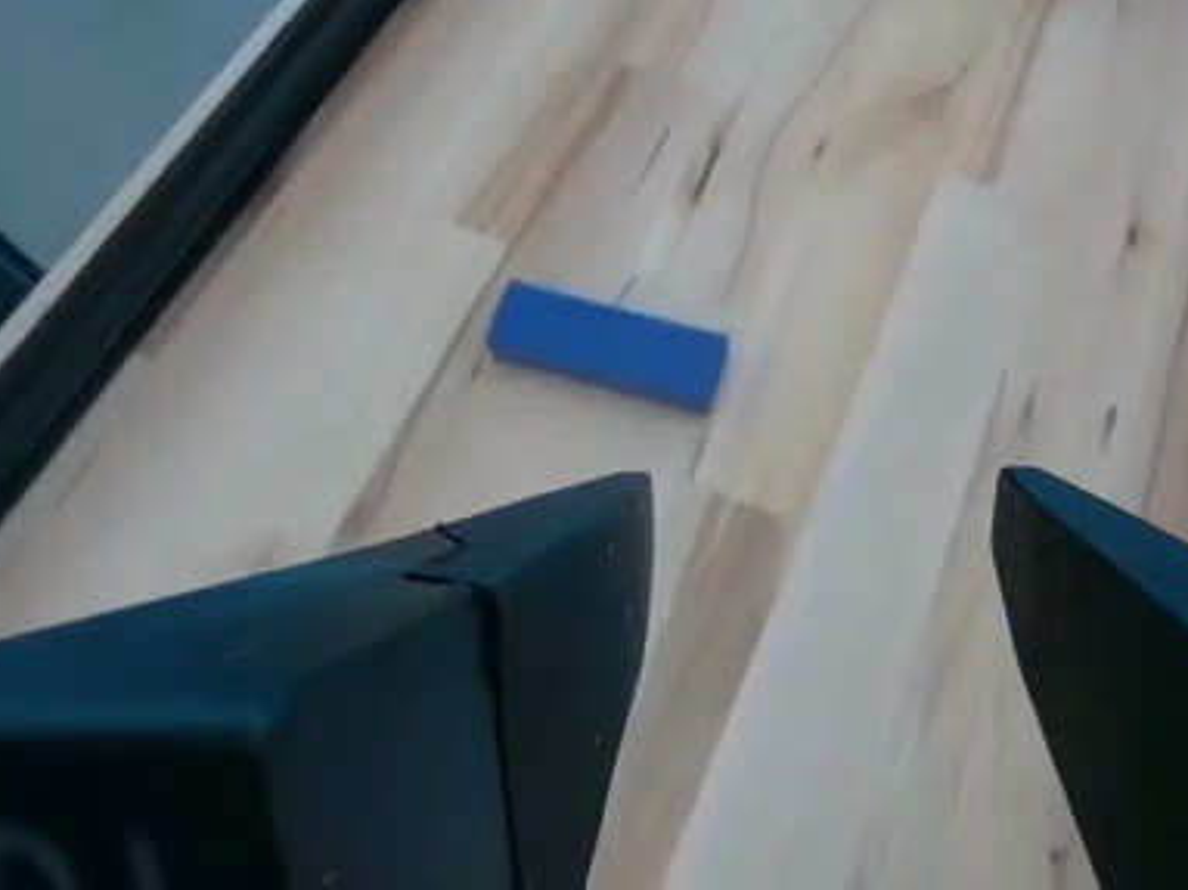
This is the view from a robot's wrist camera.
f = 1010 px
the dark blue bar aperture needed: 2.8 centimeters
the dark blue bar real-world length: 7.7 centimeters
